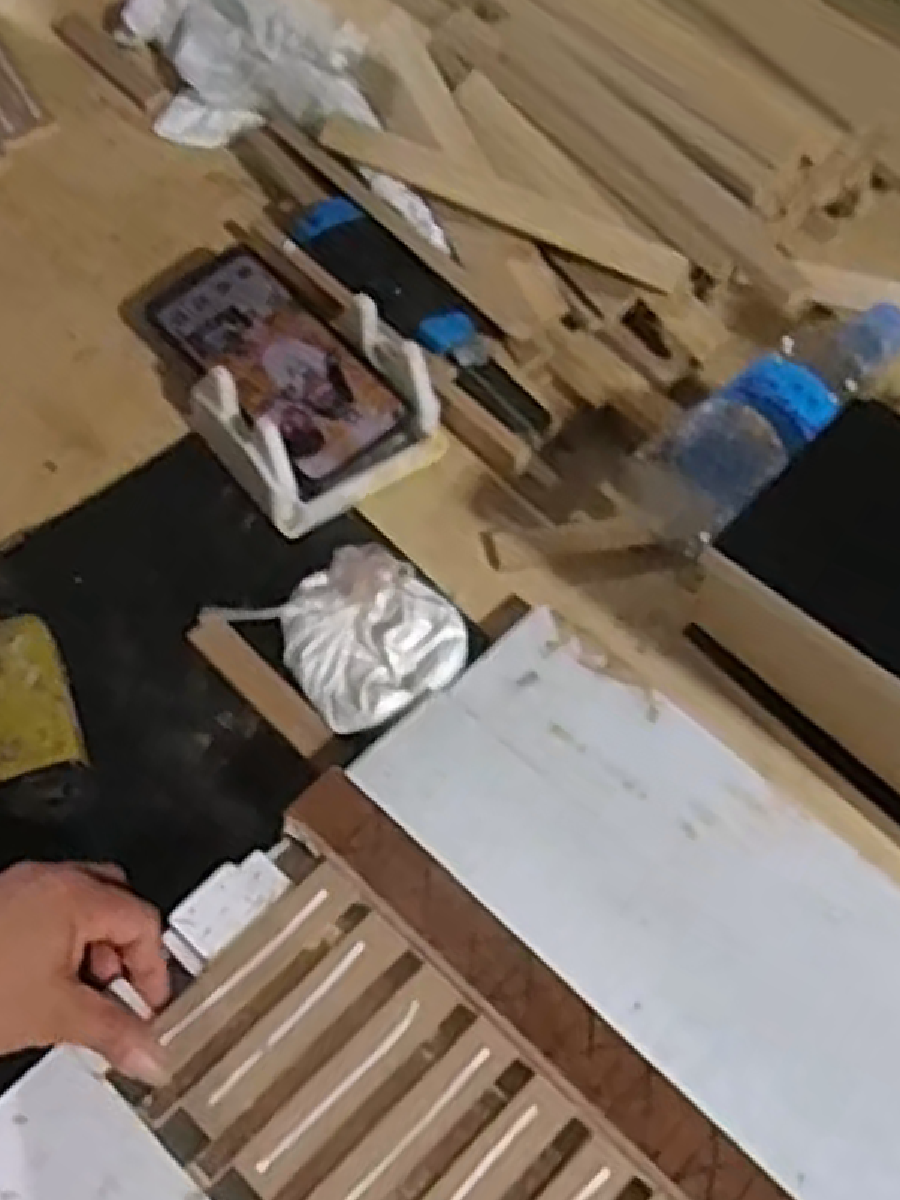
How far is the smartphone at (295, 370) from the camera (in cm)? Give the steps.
Edges: (196, 264), (374, 461)
Physical span across the view ~ 14.9 cm
Span in pixels = sqrt((374 - 196)**2 + (461 - 264)**2) = 266 px
Focal length ~ 1170 px
Depth = focal length * physical span / span in pixels = 1170 * 14.9 / 266 = 65.5 cm
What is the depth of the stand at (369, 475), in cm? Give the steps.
Edges: (222, 465), (423, 352)
Physical span across the view ~ 12.8 cm
Span in pixels = sqrt((423 - 222)**2 + (465 - 352)**2) = 231 px
Depth = focal length * physical span / span in pixels = 1170 * 12.8 / 231 = 64.8 cm
